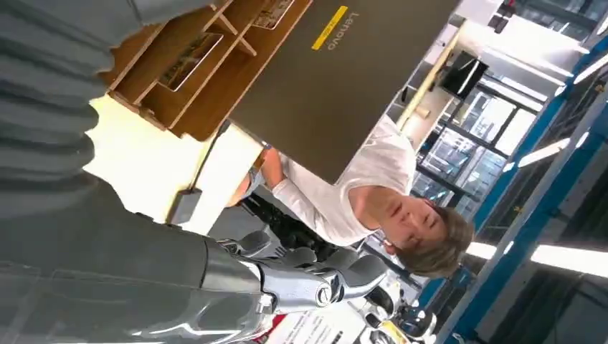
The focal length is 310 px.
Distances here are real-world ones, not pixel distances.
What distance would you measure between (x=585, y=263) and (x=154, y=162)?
10.328 feet

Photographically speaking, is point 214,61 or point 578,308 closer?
point 214,61

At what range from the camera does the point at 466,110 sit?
5.584 meters

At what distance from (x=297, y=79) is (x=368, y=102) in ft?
0.354

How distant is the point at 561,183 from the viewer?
3.541 m

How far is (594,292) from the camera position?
260.7cm

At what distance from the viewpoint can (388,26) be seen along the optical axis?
0.373 m

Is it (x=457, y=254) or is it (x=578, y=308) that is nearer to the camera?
(x=457, y=254)

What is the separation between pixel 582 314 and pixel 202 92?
3.603 meters

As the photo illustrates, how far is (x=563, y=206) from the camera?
349.5 cm

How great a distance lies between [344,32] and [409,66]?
10.7 cm

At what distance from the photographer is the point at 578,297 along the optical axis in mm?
2689

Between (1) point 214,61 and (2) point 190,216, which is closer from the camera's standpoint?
(1) point 214,61

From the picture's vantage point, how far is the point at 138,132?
1.273 ft

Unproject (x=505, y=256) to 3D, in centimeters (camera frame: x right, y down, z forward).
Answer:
(232.8, 94.8, 355.8)

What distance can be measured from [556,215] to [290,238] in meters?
3.279

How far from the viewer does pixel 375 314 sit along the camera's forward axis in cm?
181.3

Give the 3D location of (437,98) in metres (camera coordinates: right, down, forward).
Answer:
(1.237, -0.712, 2.890)

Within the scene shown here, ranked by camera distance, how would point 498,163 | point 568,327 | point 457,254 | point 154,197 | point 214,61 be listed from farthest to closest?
point 498,163, point 568,327, point 457,254, point 154,197, point 214,61

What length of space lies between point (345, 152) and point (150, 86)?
0.200m

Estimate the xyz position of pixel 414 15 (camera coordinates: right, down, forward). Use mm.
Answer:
(130, -188, 363)

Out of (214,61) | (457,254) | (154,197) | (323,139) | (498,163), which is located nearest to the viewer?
(214,61)

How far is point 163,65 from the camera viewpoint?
235 millimetres
